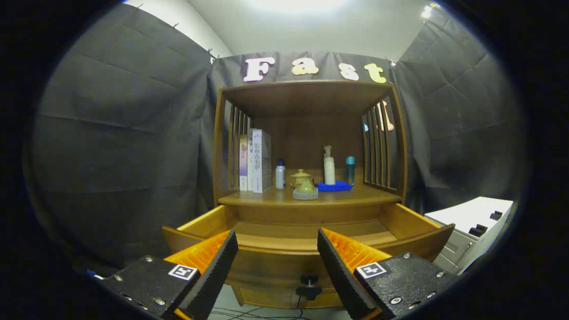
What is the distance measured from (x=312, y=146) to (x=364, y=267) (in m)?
0.718

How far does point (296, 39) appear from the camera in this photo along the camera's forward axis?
1.932 metres

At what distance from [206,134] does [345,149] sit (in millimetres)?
894

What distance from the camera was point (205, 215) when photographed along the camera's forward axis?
1.173 ft

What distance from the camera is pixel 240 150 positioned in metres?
0.616

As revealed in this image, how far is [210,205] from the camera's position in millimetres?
1043

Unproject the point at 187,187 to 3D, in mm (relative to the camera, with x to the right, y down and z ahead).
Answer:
(-599, 196, 915)

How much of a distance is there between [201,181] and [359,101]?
105.0cm

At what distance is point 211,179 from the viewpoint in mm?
1037

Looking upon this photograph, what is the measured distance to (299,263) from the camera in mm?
180

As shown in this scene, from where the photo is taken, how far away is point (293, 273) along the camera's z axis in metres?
0.183

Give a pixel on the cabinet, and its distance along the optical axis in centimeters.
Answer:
[307,96], 52.2 centimeters

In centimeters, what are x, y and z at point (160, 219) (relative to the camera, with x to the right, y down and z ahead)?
(-69.8, 39.3, 70.8)

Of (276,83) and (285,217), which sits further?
(285,217)

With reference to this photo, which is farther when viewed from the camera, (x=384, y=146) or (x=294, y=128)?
(x=294, y=128)

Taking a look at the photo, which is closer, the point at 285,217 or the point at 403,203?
the point at 403,203

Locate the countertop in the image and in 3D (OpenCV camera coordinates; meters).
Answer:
[271, 198], at (-0.039, 0.130, 0.491)

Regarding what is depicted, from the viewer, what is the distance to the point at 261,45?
82.95 inches

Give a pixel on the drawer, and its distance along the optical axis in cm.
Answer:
[302,256], 17.8 cm

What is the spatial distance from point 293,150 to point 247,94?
14.62 inches
